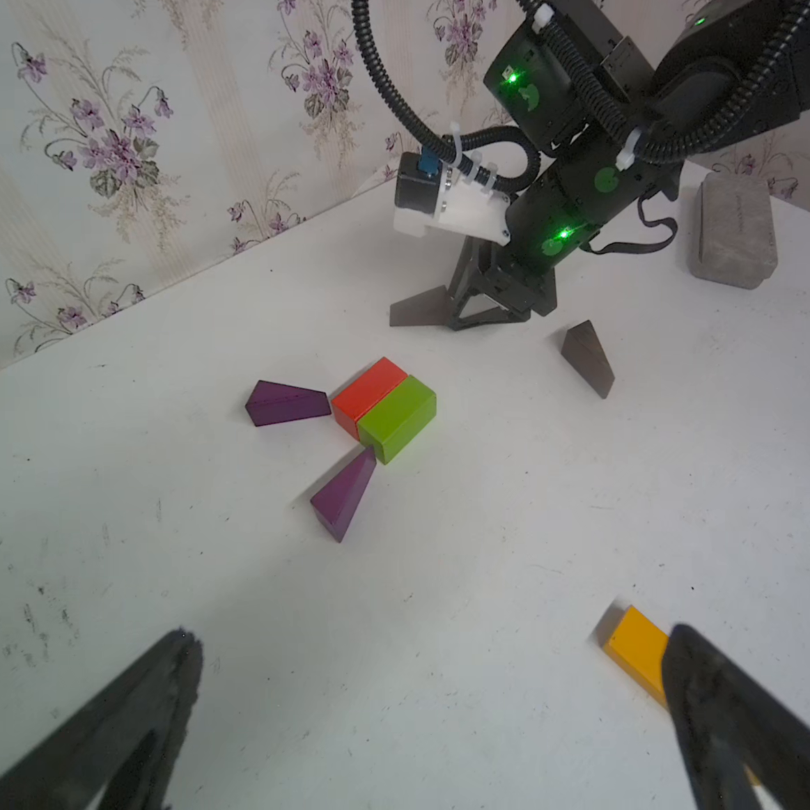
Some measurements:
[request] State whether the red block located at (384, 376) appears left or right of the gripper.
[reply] left
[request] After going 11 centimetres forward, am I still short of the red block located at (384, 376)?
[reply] Yes.
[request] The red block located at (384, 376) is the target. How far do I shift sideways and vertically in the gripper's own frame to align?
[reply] Left 3.7 centimetres, down 7.9 centimetres.
